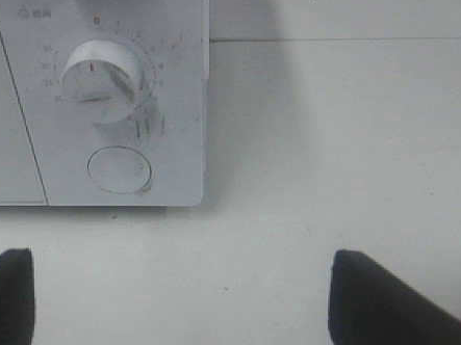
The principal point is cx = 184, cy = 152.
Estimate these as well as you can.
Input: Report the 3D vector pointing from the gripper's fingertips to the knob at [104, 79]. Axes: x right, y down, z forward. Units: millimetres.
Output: (-36, -64, 115)
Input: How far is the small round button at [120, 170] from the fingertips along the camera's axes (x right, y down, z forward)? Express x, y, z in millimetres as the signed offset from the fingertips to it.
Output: (-36, -20, 172)
